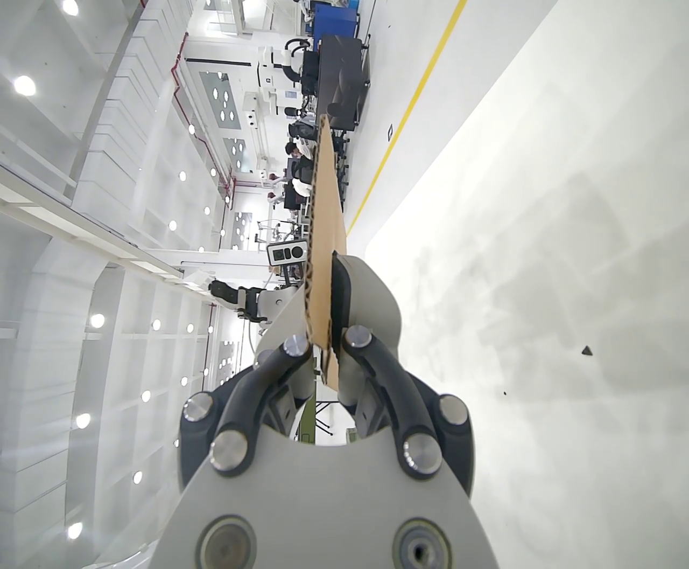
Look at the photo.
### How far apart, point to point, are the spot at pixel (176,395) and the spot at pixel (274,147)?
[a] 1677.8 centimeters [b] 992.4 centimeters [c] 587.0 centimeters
[c]

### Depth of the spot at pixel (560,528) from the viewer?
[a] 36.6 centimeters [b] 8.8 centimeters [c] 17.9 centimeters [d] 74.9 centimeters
[c]

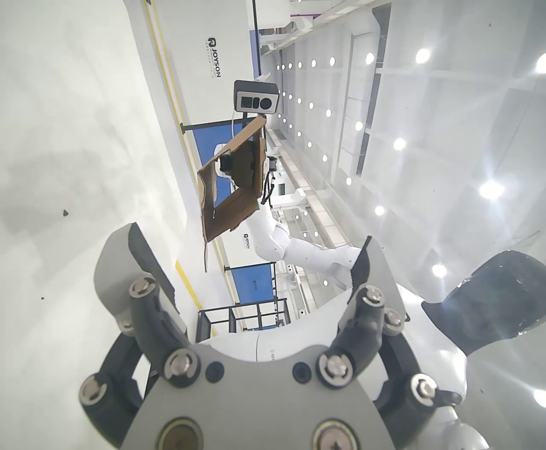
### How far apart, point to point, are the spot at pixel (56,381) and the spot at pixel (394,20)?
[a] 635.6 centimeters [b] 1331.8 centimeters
[a]

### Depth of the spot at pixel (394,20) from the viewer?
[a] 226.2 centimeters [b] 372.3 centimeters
[b]

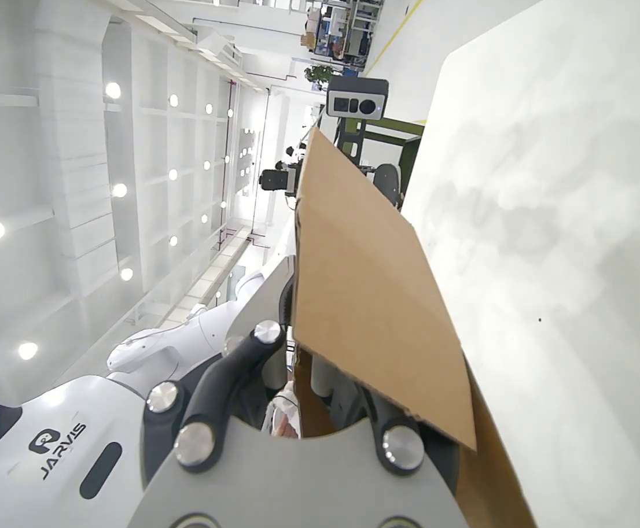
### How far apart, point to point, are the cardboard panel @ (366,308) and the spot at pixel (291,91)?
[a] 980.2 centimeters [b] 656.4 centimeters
[b]

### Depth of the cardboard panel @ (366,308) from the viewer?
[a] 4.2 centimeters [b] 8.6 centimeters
[b]

